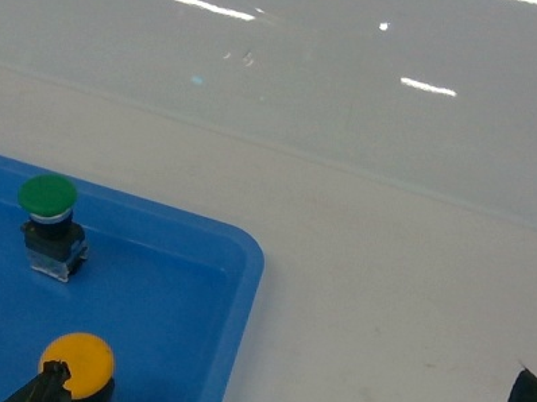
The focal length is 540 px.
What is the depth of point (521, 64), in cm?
49.2
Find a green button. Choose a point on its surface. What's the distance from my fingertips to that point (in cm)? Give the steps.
Where the fingertips would meet: pixel (287, 392), depth: about 10.1 cm
Green button: pixel (49, 197), depth: about 35.2 cm
Forward = object depth - fingertip depth = 35.2 - 10.1 = 25.1 cm
Right of the fingertips: about -13.3 cm
Down from the fingertips: about -7.0 cm
Straight-line distance = sqrt(forward^2 + right^2 + down^2) = sqrt(25.1^2 + (-13.3)^2 + (-7.0)^2) = 29.3 cm
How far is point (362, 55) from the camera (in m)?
0.510
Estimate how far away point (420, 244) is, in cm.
49.4
